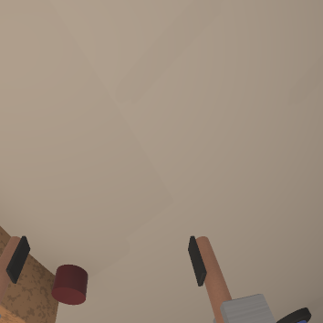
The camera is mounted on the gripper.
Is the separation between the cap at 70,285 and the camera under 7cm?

No

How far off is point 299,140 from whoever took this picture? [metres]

Around 0.152m

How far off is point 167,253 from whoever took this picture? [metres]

Around 0.180m

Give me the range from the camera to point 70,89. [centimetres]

Around 11.5cm

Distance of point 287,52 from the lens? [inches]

Around 4.8in

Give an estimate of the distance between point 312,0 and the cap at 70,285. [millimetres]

Around 269mm

